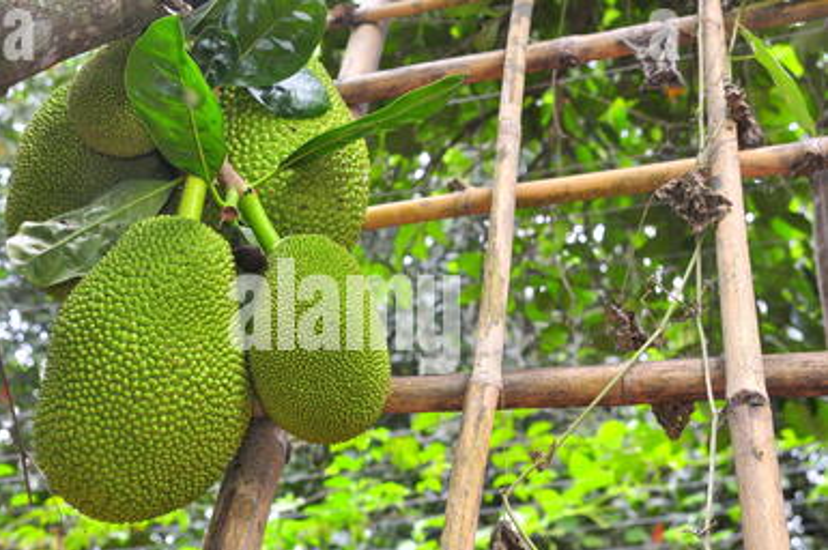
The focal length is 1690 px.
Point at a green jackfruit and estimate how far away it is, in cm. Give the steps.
Pixel: (145, 377)
Edges: (110, 520), (181, 218)
Size in pixels = sqrt((181 - 110)**2 + (520 - 218)**2) = 310 px
Actual size ~ 30.2 cm
Distance from the camera = focal length * actual size / size in pixels = 1690 * 30.2 / 310 = 164.6 cm
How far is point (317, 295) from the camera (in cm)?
168.1
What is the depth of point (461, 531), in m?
1.555
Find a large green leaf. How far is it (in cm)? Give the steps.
Pixel: (379, 121)
Edges: (278, 166), (463, 80)
Size in pixels = sqrt((463 - 278)**2 + (166 - 80)**2) = 204 px
Actual size ~ 21.1 cm
Distance from the camera = focal length * actual size / size in pixels = 1690 * 21.1 / 204 = 174.8 cm
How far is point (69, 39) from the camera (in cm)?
167.3
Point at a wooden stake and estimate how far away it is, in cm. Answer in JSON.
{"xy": [239, 523], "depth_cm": 184.6}
